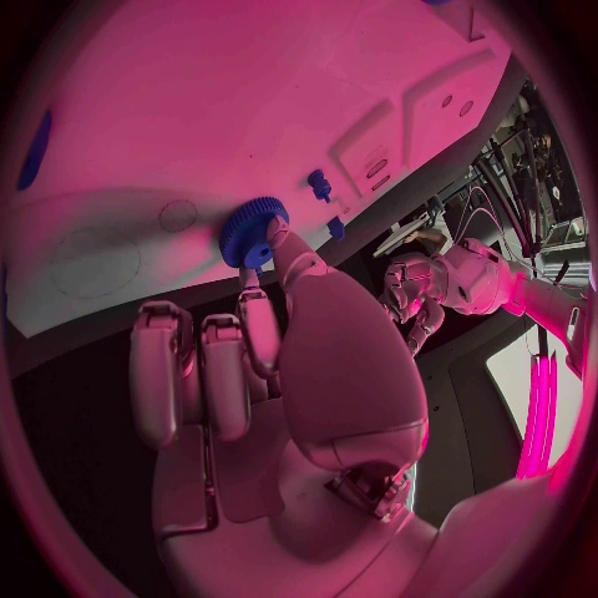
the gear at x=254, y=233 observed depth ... 0.119 m
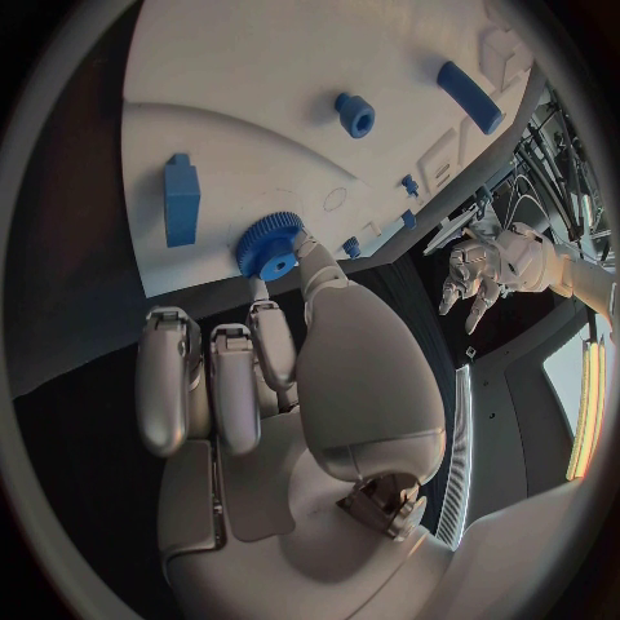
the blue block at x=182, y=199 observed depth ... 0.046 m
